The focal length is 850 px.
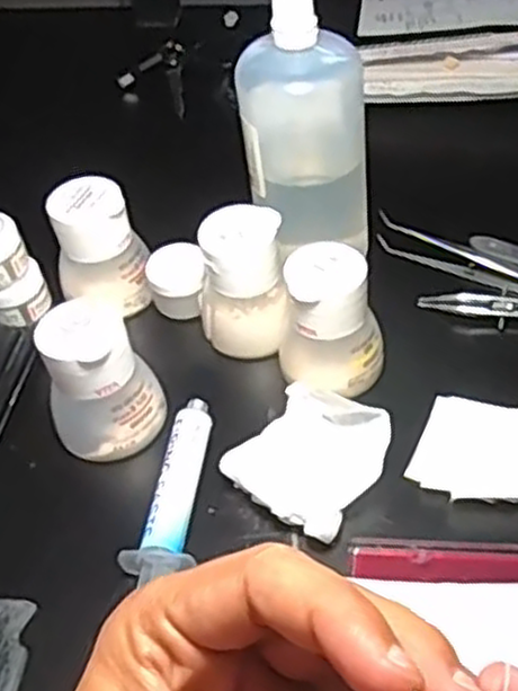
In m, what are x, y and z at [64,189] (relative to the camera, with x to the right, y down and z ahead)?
(-0.096, -0.078, 0.438)

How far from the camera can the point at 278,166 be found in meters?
0.42

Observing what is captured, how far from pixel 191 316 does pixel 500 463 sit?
17.7cm

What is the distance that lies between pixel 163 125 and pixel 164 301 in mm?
199

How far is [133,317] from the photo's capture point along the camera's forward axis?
0.46 metres

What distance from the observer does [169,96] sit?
605mm

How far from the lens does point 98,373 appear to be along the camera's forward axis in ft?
1.20

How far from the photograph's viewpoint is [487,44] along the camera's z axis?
0.55 m

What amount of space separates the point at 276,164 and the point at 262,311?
0.07 metres

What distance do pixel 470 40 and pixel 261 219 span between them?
246mm

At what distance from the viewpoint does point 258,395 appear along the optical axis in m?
0.45

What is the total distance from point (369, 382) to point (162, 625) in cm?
22.4

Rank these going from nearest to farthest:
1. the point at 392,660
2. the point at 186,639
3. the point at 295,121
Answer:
1. the point at 392,660
2. the point at 186,639
3. the point at 295,121

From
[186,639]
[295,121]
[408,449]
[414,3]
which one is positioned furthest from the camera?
[414,3]

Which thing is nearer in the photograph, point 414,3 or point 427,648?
point 427,648

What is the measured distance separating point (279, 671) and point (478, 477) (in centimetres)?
17.7

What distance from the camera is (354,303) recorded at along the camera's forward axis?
372 mm

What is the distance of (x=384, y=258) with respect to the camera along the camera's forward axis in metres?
0.47

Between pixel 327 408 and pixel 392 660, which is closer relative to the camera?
pixel 392 660

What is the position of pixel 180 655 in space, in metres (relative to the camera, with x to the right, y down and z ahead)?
(-0.018, 0.071, 0.195)

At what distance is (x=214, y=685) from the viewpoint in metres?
0.20

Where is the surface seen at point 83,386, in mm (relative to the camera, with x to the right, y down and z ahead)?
(-74, 17, 368)

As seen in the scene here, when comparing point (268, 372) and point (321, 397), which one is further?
point (268, 372)
